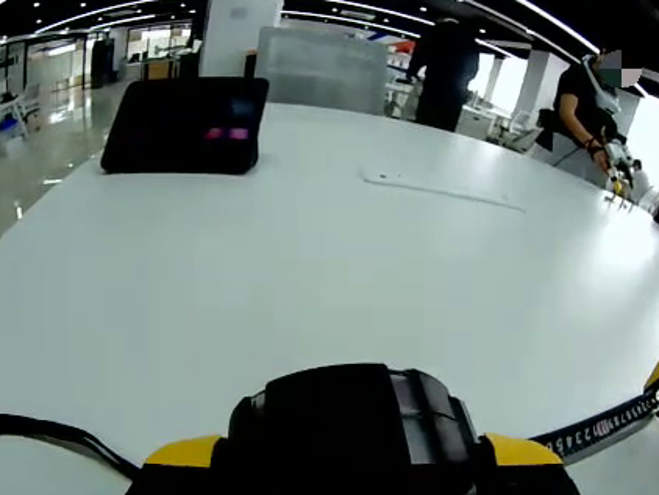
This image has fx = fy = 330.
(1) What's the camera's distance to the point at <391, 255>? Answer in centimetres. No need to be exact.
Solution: 31
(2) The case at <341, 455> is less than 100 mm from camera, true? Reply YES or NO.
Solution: YES
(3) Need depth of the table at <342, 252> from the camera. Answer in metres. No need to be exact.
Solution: 0.30
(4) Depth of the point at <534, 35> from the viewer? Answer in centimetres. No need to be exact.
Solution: 388
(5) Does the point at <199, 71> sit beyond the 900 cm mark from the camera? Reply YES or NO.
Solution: NO
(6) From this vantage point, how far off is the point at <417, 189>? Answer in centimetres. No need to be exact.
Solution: 47
